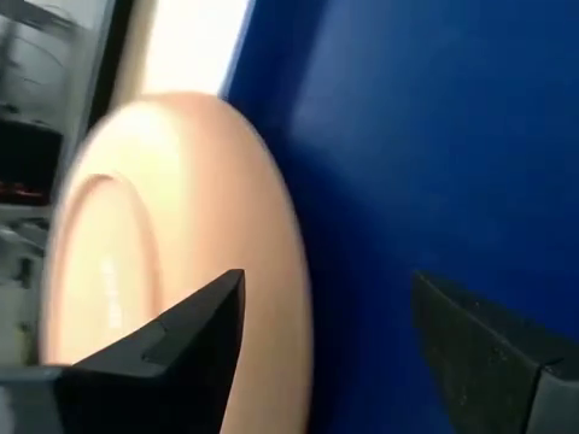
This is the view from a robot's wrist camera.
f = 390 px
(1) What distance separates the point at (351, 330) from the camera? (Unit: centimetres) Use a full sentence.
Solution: The distance between the lens and the point at (351, 330) is 16.6 cm.
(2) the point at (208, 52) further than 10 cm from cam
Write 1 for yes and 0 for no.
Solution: 1
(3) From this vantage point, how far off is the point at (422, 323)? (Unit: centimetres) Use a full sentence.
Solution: The point at (422, 323) lies at roughly 9.6 cm from the camera.
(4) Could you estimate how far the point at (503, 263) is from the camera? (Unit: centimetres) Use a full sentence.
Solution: The estimated depth of the point at (503, 263) from the camera is 13.2 cm.
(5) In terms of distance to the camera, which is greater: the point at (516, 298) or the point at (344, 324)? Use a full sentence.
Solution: Depth comparison of the point at (516, 298) and the point at (344, 324): the farther is the point at (344, 324).
